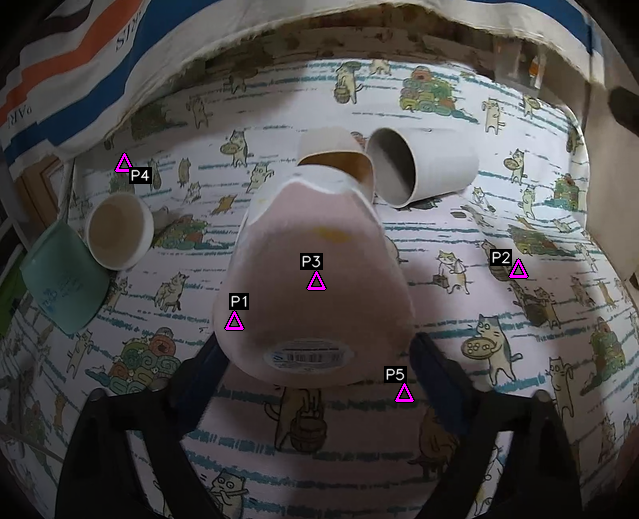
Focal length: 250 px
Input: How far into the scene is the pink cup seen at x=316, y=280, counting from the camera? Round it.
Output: ~3 inches
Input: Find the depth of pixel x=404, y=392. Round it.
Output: ~5 inches
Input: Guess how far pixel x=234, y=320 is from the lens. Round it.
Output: ~3 inches
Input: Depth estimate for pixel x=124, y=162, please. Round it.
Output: ~12 inches
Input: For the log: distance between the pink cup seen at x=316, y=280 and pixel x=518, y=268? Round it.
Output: ~8 inches
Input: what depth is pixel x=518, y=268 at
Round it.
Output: ~7 inches
